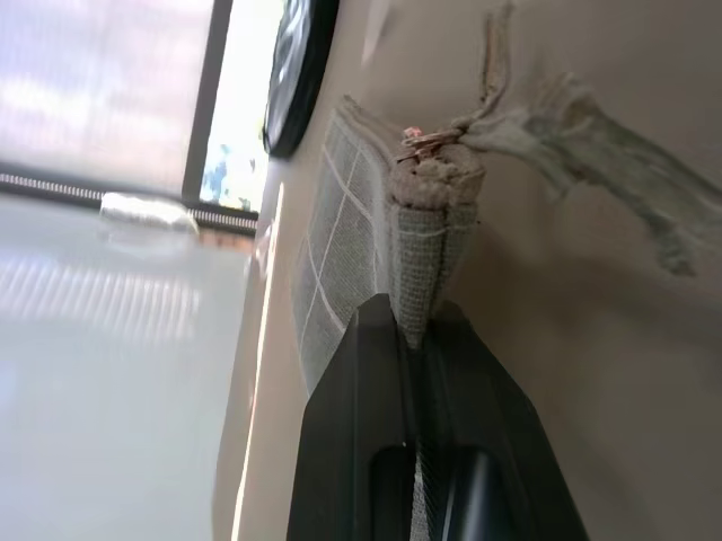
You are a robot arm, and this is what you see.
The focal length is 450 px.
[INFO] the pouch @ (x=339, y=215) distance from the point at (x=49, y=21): 90.8 cm
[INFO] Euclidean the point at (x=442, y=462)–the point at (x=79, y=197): 85.4 cm
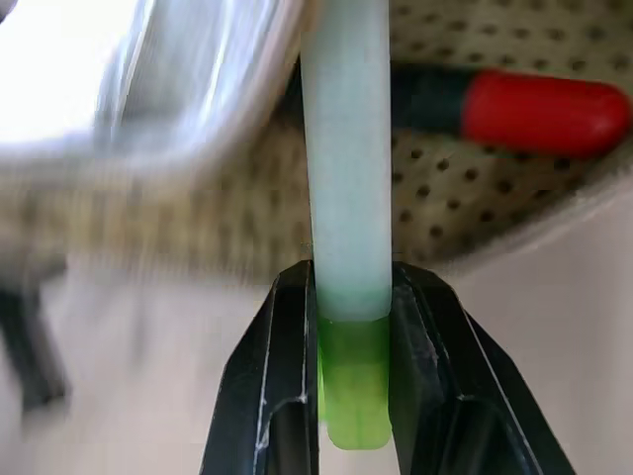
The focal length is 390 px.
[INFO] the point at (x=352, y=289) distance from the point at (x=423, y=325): 1.5 cm
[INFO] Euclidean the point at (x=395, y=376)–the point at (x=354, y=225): 3.0 cm
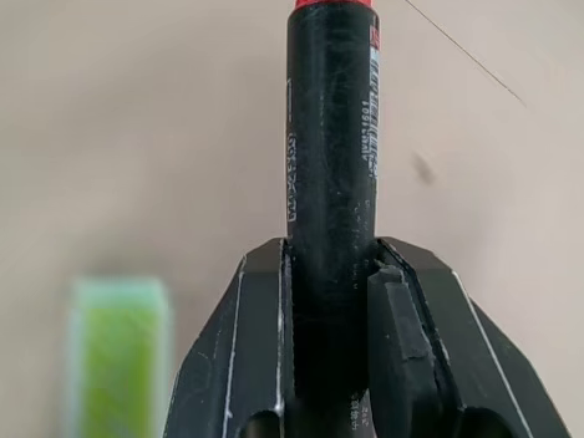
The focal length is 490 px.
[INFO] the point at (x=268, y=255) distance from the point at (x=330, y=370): 2.2 cm
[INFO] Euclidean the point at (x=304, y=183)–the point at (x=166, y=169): 7.5 cm
